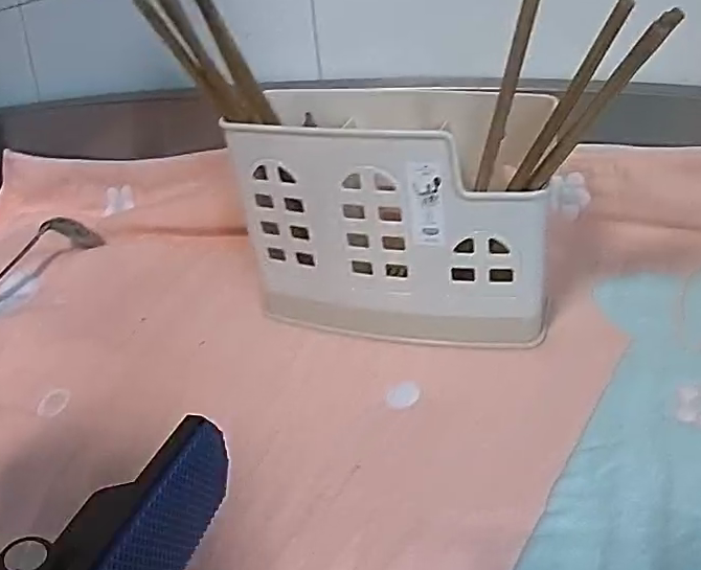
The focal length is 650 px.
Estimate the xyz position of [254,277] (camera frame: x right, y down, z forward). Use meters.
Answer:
(-0.073, -0.005, 0.489)

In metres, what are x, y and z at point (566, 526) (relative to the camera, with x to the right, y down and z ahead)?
(0.097, 0.115, 0.276)

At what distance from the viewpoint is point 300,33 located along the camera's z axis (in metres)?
0.495

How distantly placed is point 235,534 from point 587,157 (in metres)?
0.352

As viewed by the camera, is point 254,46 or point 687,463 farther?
point 254,46

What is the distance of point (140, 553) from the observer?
0.282ft

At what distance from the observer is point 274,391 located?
1.261 ft

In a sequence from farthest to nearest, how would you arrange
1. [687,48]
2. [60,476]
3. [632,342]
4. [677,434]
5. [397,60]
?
[397,60] → [687,48] → [632,342] → [60,476] → [677,434]

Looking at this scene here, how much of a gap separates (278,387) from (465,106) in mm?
202

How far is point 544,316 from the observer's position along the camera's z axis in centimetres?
38.9

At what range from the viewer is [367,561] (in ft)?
0.919

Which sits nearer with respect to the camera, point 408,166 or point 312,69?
point 408,166

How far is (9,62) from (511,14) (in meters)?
0.520

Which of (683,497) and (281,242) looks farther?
(281,242)

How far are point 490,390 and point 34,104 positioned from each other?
55.0 centimetres

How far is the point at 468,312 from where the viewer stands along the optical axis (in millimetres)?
382

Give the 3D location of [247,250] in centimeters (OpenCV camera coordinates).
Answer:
(-8.5, -2.7, 52.5)

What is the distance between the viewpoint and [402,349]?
0.401m

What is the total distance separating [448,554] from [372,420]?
0.097 metres

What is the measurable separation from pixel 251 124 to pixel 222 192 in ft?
0.601

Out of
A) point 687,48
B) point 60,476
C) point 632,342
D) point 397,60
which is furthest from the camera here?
point 397,60

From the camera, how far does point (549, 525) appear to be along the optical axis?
0.279 meters

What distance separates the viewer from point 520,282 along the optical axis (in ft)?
1.188
